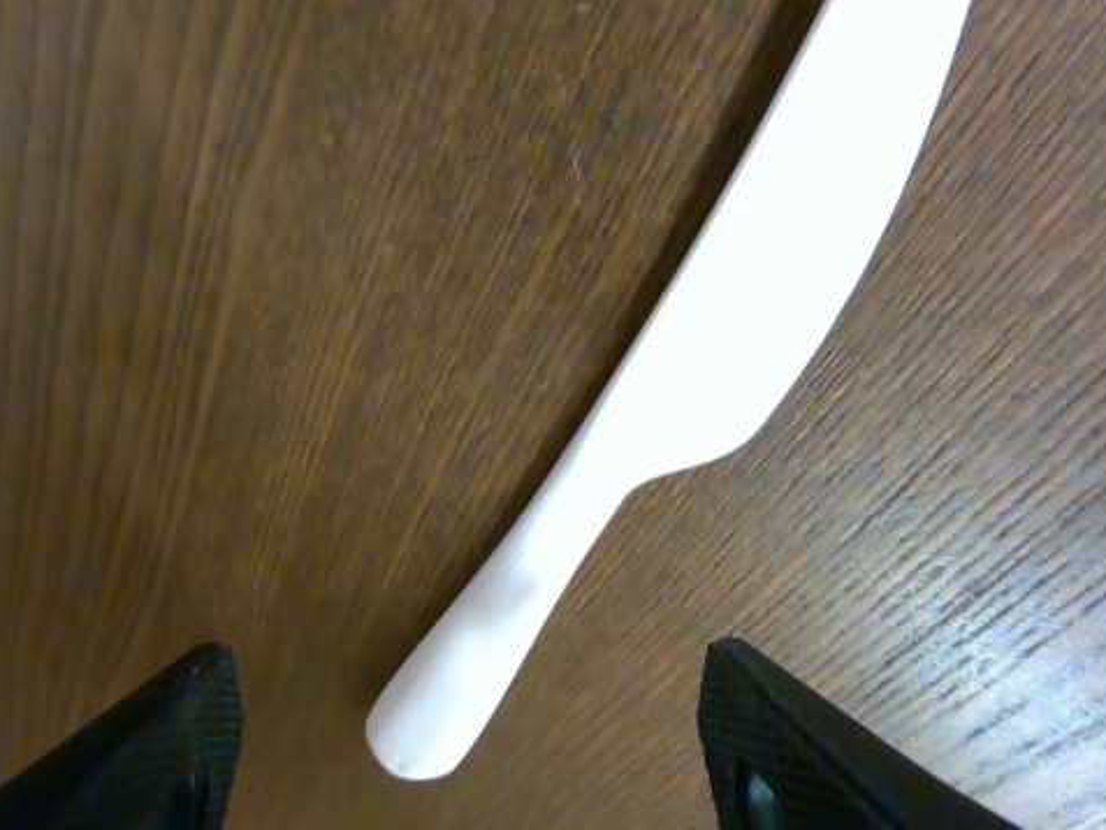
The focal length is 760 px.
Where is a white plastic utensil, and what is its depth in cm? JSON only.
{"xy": [729, 341], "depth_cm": 10.8}
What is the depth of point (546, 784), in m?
0.167
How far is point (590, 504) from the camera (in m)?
0.127
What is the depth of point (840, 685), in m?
0.132
